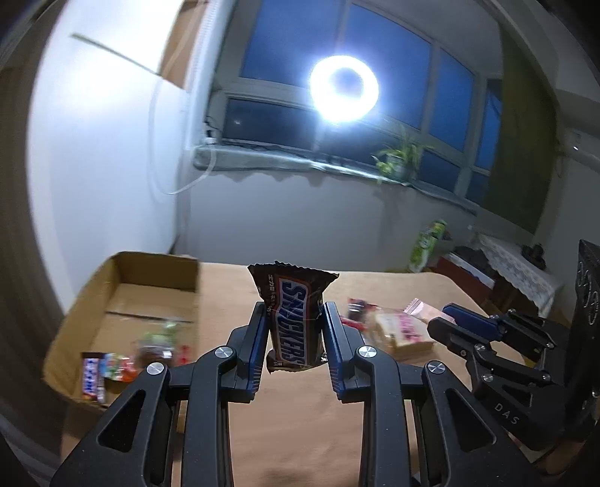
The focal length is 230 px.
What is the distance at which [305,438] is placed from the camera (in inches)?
7.18

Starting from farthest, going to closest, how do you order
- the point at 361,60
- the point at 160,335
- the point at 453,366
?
the point at 361,60
the point at 453,366
the point at 160,335

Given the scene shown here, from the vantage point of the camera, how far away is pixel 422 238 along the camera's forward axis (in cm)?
105.4

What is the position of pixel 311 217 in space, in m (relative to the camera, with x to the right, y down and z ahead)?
(0.062, -0.125, 0.893)

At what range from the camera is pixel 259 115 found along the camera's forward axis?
4.401ft

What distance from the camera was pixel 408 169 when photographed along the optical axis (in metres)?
0.896

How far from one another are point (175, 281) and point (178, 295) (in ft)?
0.080

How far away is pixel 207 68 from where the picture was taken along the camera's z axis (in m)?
0.657

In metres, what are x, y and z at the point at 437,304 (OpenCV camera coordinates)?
(0.335, 0.129, 0.459)

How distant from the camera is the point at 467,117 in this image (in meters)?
1.506

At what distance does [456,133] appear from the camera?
62.48 inches

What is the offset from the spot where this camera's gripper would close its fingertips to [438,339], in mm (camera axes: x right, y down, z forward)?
(108, 33, 9)

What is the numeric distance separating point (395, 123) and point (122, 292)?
193.4 centimetres

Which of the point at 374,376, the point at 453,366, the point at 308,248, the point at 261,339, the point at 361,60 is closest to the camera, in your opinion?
the point at 374,376

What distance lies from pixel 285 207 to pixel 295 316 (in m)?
0.769

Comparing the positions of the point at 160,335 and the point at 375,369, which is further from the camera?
the point at 160,335

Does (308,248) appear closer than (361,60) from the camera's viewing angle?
Yes

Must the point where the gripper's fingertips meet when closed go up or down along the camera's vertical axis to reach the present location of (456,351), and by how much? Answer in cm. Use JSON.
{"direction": "down", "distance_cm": 3.6}

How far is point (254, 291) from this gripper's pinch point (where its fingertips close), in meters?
0.280

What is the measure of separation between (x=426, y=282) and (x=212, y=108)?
145.1cm

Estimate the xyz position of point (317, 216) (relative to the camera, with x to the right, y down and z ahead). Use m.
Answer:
(0.086, -0.129, 0.898)

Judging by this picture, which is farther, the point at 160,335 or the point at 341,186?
the point at 341,186

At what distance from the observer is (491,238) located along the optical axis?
1.063 metres

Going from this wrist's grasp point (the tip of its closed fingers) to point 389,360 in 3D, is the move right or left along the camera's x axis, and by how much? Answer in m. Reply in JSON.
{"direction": "right", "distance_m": 0.034}

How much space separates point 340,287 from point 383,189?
0.625 meters

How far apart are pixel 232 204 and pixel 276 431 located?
2.442 feet

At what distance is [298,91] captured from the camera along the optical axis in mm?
1281
